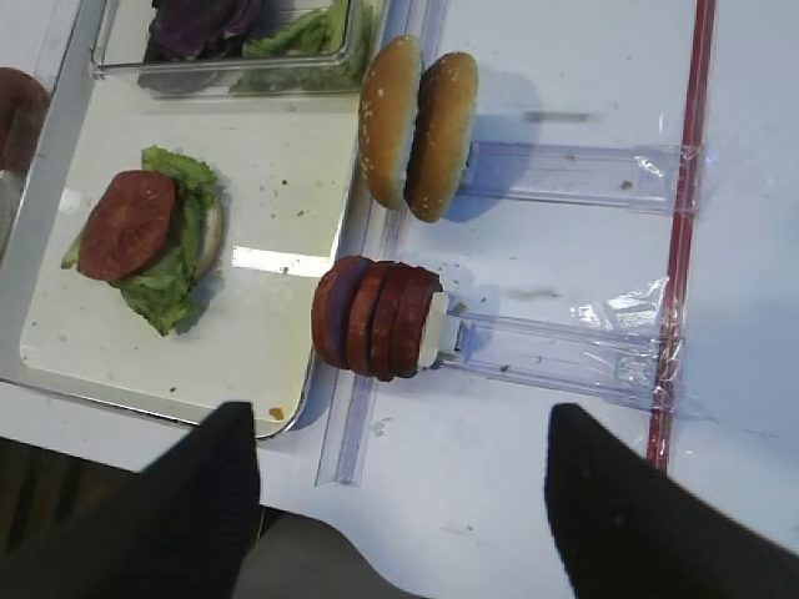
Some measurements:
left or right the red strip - Right.
